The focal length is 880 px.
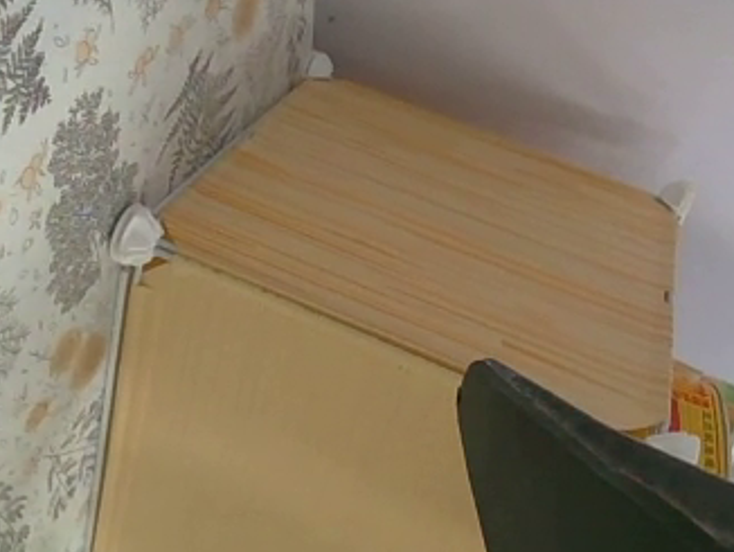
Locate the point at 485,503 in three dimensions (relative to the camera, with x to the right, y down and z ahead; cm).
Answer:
(1.8, 3.5, 14.1)

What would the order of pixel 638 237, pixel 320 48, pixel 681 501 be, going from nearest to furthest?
pixel 681 501 → pixel 638 237 → pixel 320 48

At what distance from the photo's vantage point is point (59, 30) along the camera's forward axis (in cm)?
34.3

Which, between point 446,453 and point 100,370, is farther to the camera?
point 100,370

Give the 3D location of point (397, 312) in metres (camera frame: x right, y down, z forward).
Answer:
(0.015, 0.020, 0.494)

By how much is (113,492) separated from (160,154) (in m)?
0.258

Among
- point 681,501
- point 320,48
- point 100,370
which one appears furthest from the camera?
point 320,48

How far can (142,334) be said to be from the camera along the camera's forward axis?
0.521 metres

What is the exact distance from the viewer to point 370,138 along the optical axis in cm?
65.6

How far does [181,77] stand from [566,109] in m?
0.351

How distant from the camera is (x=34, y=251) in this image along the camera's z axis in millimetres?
395

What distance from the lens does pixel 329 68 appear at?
729 mm

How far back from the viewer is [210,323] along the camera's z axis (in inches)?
19.58

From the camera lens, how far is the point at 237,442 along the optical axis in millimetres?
539

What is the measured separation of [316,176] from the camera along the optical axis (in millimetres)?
589

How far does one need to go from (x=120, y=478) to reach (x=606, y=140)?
46.0cm

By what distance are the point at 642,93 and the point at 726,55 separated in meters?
0.067

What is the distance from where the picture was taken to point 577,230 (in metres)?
0.622

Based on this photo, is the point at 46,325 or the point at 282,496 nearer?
the point at 46,325

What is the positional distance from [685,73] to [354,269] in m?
0.304

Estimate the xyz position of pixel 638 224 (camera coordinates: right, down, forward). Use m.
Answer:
(0.188, -0.037, 0.650)

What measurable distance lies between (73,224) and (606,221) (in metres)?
0.381

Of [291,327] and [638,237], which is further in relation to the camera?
[638,237]
